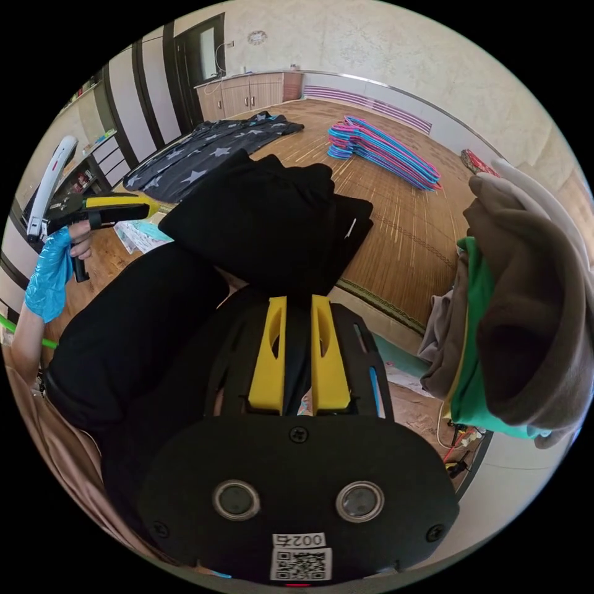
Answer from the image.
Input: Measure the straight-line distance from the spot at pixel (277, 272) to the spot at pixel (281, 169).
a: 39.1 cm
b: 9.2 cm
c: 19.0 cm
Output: c
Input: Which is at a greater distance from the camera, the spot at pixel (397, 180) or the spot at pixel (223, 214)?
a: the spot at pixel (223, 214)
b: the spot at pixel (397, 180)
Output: b
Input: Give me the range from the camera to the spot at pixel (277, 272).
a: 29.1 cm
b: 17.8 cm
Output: b
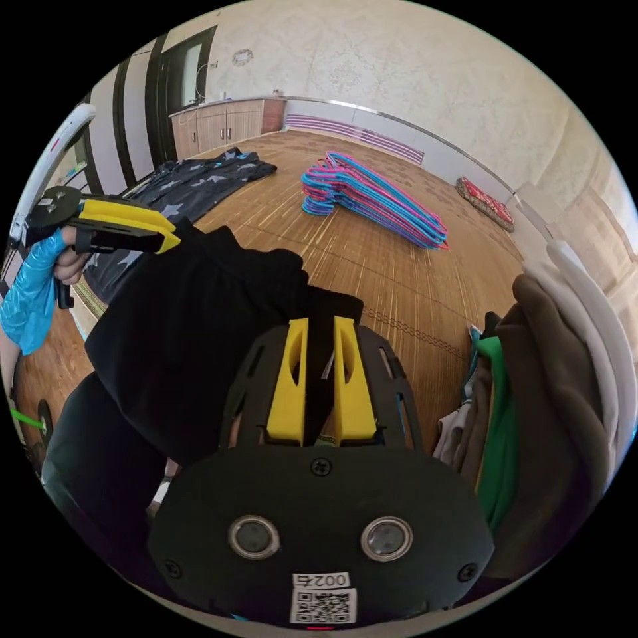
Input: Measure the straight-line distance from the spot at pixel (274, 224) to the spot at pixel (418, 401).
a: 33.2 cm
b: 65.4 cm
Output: a
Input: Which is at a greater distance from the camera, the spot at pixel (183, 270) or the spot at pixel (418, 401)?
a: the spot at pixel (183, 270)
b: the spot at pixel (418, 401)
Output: b
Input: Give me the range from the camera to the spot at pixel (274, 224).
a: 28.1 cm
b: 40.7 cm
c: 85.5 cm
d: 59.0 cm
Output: a
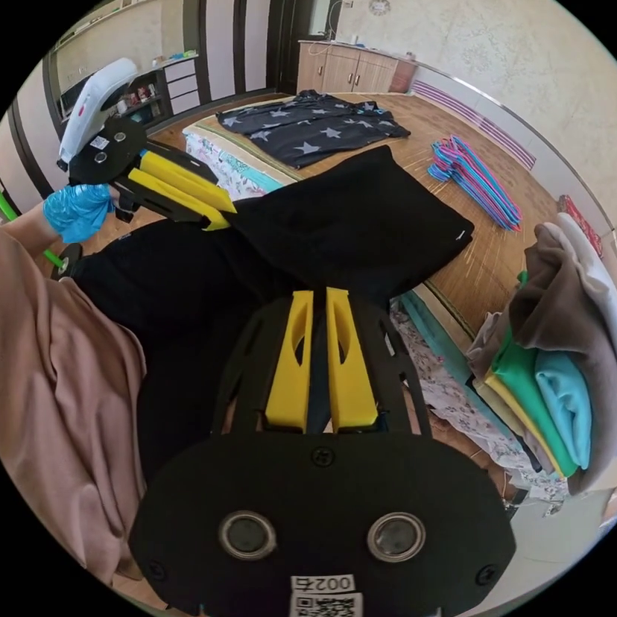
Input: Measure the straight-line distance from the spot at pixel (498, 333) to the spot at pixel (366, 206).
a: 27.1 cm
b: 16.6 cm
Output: a
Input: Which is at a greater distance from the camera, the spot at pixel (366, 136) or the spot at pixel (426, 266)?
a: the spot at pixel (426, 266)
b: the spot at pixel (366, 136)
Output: b
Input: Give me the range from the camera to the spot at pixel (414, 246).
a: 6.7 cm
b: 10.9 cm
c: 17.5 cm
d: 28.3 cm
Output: d
